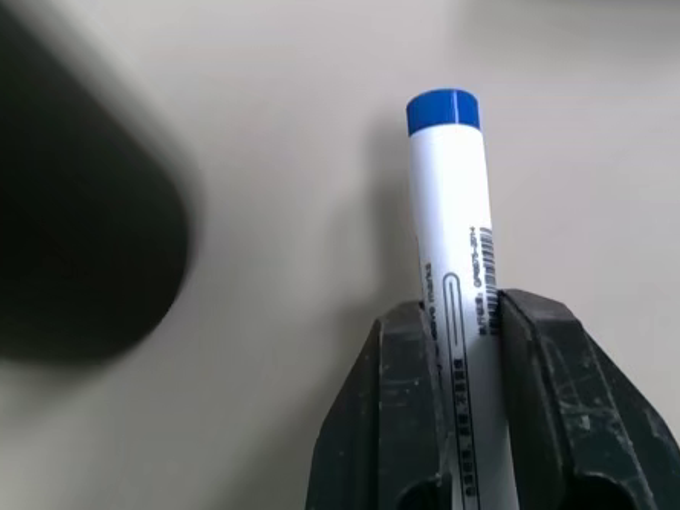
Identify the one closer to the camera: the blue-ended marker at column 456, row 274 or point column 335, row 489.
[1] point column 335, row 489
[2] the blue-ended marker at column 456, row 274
[1]
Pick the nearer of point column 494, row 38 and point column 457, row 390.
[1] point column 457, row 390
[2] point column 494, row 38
[1]
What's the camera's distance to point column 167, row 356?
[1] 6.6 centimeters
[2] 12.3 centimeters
[2]
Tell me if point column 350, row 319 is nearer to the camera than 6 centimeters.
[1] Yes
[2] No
[2]
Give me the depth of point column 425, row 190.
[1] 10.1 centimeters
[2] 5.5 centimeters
[1]
